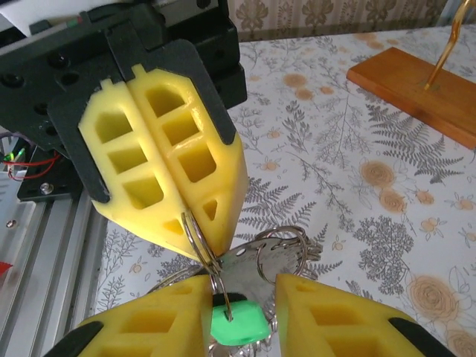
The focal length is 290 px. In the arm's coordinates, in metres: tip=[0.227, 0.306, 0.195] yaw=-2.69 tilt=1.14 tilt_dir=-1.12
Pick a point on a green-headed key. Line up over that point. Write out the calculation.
Green-headed key: at (239, 321)
Where the gripper would land: (243, 297)
Gap right in the image ≈ -0.002 m
Gap up in the image ≈ -0.006 m
Image right, in the arm's axes = (cos(yaw), sin(yaw)) = (cos(-2.69), sin(-2.69)) = (-0.900, -0.436)
Image up, in the arm's axes = (-sin(yaw), cos(yaw)) = (0.436, -0.900)
Move = gap right · image right + gap up · image up = -0.002 · (-0.900, -0.436) + (-0.006) · (0.436, -0.900) = (-0.001, 0.006) m
New position = tip + move = (0.227, 0.306) + (-0.001, 0.006) = (0.226, 0.312) m
Length of the move = √((-0.001)² + 0.006²) = 0.006 m
Lined up before moving (within 0.02 m)? 0.006 < 0.02, so yes
